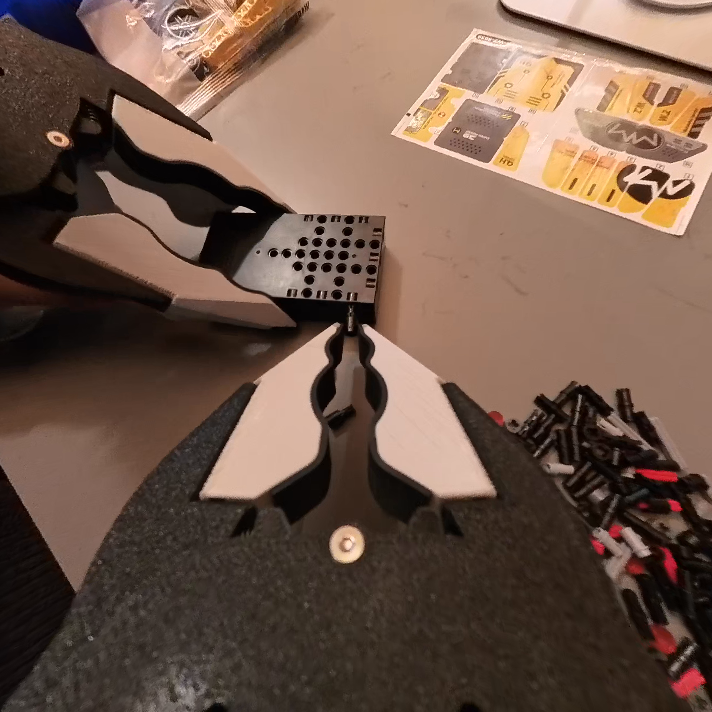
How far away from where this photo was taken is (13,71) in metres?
0.107

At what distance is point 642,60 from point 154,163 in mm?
331

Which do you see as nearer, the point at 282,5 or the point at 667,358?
the point at 667,358

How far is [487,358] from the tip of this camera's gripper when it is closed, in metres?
0.073

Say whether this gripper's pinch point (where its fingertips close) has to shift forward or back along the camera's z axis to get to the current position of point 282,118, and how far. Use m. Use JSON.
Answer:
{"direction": "forward", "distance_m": 0.086}

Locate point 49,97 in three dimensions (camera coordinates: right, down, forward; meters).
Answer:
(-0.114, -0.097, 0.112)

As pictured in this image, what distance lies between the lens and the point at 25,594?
143 millimetres

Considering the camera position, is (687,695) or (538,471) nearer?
(538,471)

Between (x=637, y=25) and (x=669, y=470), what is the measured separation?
0.316 m

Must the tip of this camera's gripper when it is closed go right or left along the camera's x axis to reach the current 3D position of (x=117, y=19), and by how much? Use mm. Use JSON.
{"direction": "left", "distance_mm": 213}

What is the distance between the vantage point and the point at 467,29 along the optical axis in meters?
0.246

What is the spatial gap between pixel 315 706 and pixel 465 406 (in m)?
0.069

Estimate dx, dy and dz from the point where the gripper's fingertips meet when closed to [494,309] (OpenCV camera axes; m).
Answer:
(0.079, -0.012, 0.016)

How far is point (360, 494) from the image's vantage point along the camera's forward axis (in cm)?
14.7

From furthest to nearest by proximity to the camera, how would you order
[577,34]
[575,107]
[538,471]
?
[577,34]
[575,107]
[538,471]

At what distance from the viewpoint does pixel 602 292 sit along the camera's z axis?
0.165 meters

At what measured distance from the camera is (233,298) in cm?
14.5

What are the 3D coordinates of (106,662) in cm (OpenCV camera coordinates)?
(-3.3, 4.1, 4.0)

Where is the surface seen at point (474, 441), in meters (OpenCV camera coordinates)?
(0.031, 0.022, 0.077)

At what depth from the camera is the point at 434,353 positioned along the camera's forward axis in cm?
16.5

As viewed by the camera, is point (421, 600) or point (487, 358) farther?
point (487, 358)

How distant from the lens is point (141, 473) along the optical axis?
16.2 centimetres

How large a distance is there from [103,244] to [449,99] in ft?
0.817

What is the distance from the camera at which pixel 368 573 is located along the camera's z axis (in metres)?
0.049

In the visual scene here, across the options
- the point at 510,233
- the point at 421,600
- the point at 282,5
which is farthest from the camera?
the point at 282,5

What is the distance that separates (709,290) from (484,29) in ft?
0.857

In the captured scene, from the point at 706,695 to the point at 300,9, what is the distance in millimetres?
493
